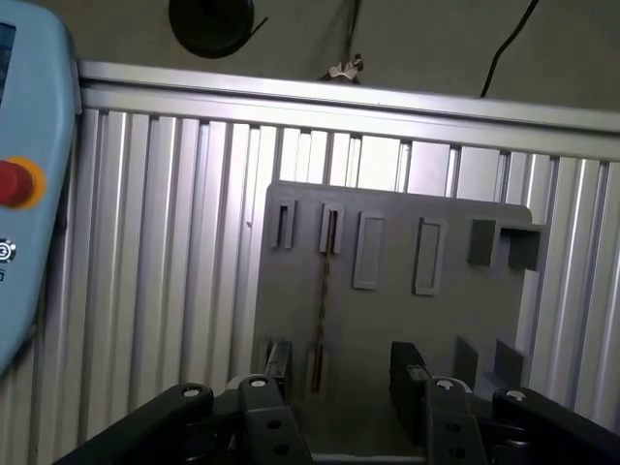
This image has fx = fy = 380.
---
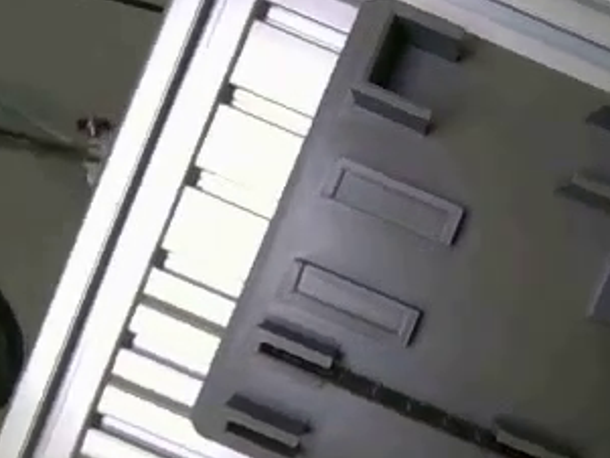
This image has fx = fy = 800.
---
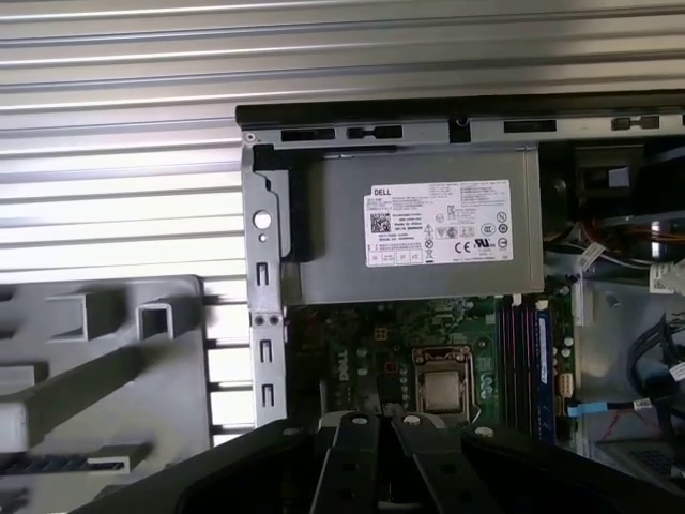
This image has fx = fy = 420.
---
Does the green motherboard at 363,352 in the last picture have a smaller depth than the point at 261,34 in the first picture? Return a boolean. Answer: True
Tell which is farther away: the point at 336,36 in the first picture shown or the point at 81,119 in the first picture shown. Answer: The point at 336,36 in the first picture shown
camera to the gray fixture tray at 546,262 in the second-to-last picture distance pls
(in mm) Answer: 337 millimetres
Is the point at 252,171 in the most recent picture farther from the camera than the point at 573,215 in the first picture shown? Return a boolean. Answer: False
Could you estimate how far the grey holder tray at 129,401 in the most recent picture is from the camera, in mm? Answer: 375 millimetres
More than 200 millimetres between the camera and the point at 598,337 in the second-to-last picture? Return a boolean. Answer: True
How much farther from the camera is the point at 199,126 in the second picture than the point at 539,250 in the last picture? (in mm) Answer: 140 millimetres
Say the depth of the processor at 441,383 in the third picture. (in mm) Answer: 364 millimetres
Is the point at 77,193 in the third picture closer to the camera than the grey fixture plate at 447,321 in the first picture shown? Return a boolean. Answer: False
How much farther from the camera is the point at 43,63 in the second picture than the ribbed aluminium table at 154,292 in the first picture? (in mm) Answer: 899 millimetres
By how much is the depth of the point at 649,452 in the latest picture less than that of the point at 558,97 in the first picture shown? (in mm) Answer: 714 millimetres
